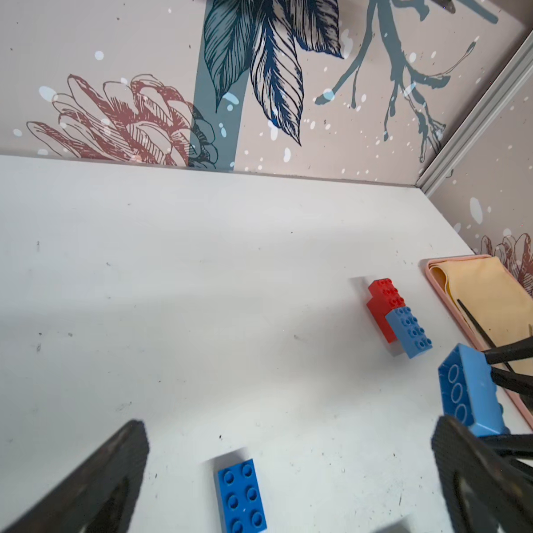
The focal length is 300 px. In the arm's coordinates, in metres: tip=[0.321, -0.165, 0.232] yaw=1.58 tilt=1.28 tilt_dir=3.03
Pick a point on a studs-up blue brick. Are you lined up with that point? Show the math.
Studs-up blue brick: at (236, 478)
Where the gripper would land if lowered straight down: (187, 520)
Offset right in the image ≈ 0.033 m
Offset up in the image ≈ 0.025 m
Image right, in the arm's axes = (cos(yaw), sin(yaw)) = (cos(1.58), sin(1.58)) = (-0.009, 1.000)
Image up, in the arm's axes = (-sin(yaw), cos(yaw)) = (-1.000, -0.009)
Move = offset right * image right + offset up * image up = 0.033 * (-0.009, 1.000) + 0.025 * (-1.000, -0.009) = (-0.025, 0.033) m
Goal = tip + move = (0.321, -0.165) + (-0.025, 0.033) = (0.296, -0.132) m
Length of the move = sqrt((-0.025)^2 + 0.033^2) = 0.041 m
Lined up (within 0.02 m)? 0.041 >= 0.02, so no
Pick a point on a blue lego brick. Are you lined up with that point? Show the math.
Blue lego brick: at (402, 320)
Where the gripper would land if lowered straight down: (187, 520)
Offset right in the image ≈ 0.241 m
Offset up in the image ≈ 0.208 m
Image right, in the arm's axes = (cos(yaw), sin(yaw)) = (cos(1.58), sin(1.58)) = (-0.009, 1.000)
Image up, in the arm's axes = (-sin(yaw), cos(yaw)) = (-1.000, -0.009)
Move = offset right * image right + offset up * image up = 0.241 * (-0.009, 1.000) + 0.208 * (-1.000, -0.009) = (-0.210, 0.239) m
Goal = tip + move = (0.321, -0.165) + (-0.210, 0.239) = (0.111, 0.074) m
Length of the move = sqrt((-0.210)^2 + 0.239^2) = 0.318 m
Lined up (within 0.02 m)? 0.318 >= 0.02, so no
